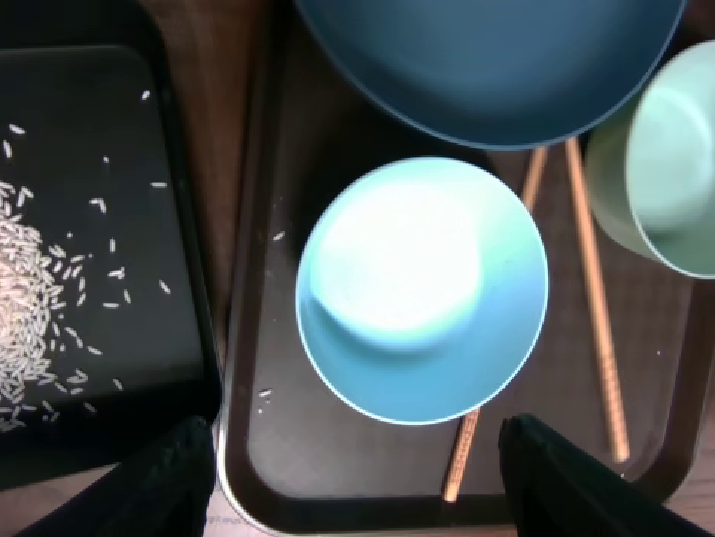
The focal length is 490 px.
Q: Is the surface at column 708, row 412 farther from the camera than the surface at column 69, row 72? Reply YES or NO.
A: YES
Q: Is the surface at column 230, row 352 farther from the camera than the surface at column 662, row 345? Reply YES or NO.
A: NO
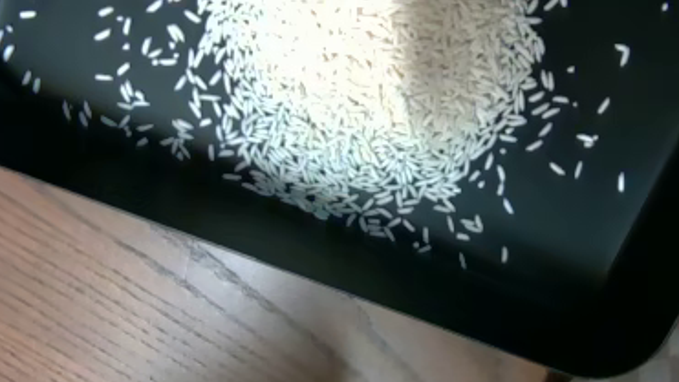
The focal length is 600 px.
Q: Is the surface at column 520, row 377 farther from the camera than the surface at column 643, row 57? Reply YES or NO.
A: YES
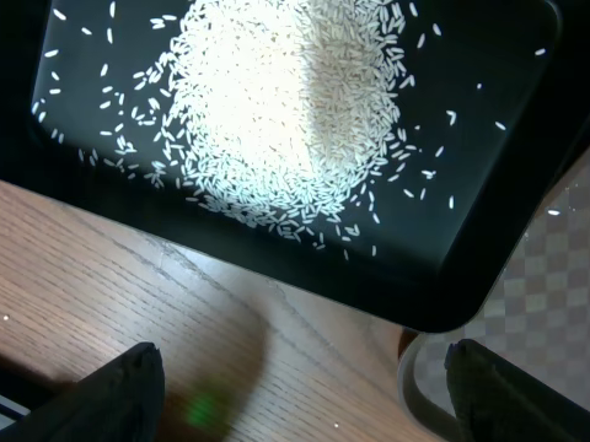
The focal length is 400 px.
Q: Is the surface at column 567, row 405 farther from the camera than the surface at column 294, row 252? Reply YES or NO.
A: NO
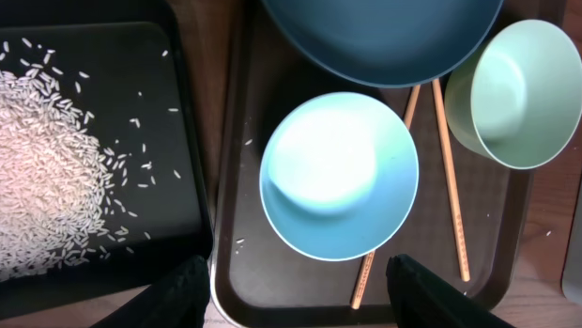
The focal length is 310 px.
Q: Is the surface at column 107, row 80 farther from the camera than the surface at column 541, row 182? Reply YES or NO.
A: NO
